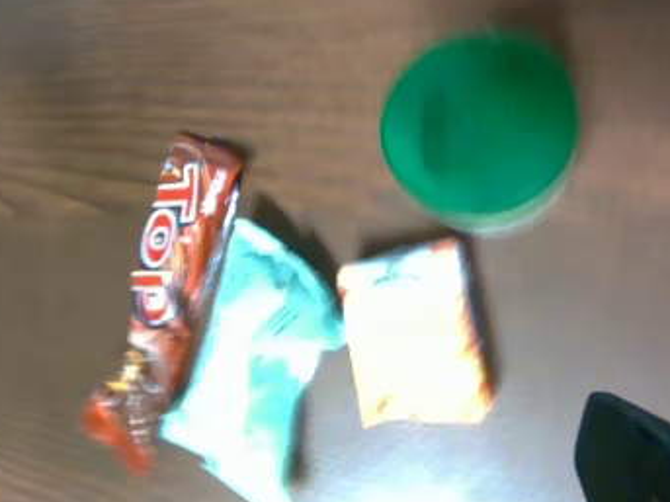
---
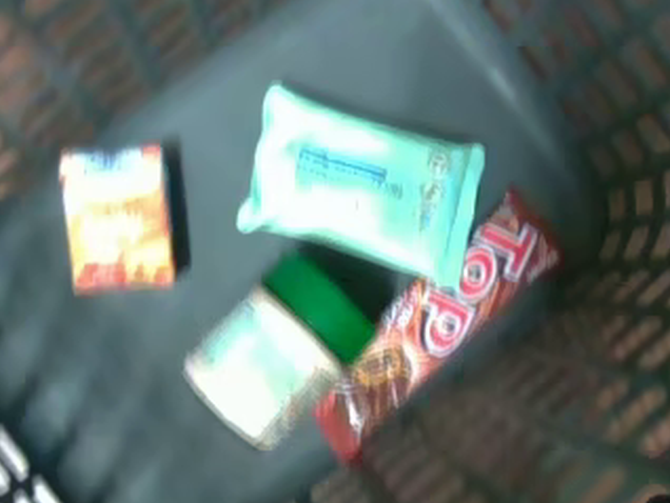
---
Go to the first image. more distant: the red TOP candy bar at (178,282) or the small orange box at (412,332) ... red TOP candy bar
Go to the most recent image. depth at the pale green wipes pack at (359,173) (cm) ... 37.6
